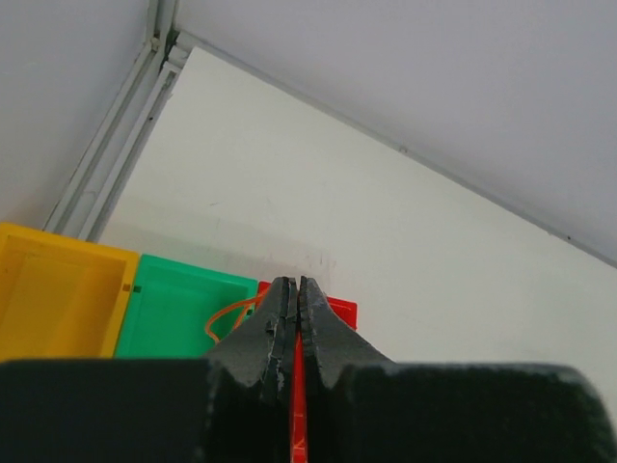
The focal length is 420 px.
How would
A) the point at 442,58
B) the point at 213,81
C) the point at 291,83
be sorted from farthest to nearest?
the point at 291,83, the point at 213,81, the point at 442,58

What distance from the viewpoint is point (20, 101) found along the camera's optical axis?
0.31m

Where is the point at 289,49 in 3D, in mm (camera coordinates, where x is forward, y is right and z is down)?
(575, -26, -250)

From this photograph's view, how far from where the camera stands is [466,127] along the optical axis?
62.3cm

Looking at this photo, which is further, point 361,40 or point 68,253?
point 361,40

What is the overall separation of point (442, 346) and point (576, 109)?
0.36m

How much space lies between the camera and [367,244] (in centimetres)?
60.1

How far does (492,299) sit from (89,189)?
23.82 inches

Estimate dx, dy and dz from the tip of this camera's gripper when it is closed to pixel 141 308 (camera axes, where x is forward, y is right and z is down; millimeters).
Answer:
(303, -179, 64)

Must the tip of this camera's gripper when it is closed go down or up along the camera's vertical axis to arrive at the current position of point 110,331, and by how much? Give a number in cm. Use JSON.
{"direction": "down", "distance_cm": 7.0}

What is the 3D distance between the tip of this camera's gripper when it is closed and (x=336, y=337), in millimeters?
61

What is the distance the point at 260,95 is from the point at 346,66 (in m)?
0.13

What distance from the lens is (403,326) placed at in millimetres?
586

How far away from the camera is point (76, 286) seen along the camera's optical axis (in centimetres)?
43.1

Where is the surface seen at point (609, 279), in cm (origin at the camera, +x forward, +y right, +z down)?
(80.5, 58.2, 9.2)

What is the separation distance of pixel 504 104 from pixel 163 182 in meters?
0.46

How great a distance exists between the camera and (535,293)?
711 mm

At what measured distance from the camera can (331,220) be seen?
58.7 centimetres

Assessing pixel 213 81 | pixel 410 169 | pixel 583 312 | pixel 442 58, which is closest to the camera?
pixel 442 58

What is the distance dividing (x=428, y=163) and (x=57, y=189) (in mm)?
540

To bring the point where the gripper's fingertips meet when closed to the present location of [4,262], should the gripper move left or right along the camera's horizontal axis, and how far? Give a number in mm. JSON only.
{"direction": "left", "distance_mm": 265}

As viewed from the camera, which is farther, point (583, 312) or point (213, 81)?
point (583, 312)

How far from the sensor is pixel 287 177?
1.898 feet

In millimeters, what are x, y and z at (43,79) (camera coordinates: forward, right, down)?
(335, -216, -124)

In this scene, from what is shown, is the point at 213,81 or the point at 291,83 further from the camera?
the point at 291,83

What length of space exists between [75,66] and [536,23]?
18.81 inches

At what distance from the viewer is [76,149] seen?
0.48m
